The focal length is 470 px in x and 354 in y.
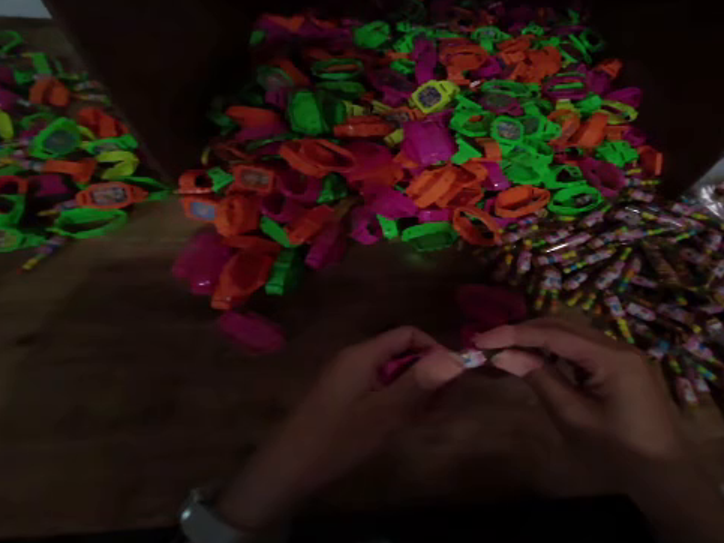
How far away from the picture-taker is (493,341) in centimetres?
27.8

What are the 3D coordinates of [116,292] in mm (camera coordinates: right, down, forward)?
(-215, 18, 476)

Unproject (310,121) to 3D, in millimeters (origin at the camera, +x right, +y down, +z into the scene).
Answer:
(-53, -204, 467)

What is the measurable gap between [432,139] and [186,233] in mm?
281

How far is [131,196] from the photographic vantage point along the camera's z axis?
509 millimetres

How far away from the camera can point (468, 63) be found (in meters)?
0.511

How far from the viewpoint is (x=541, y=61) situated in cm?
50.9

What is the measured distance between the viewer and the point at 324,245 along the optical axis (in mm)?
465

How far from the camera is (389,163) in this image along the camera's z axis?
455 millimetres

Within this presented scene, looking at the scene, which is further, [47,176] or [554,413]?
[47,176]

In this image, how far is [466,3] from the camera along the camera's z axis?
615 mm

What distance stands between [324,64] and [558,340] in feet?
1.510

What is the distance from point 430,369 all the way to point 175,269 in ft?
0.960

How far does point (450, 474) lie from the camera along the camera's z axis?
14.71 inches

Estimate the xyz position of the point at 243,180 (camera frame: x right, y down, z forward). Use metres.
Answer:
(-0.119, -0.125, 0.487)

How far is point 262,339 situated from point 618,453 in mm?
279

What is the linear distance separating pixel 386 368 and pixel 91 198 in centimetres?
38.8

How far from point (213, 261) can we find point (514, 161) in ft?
1.017

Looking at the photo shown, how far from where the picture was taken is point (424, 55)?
52.8 cm
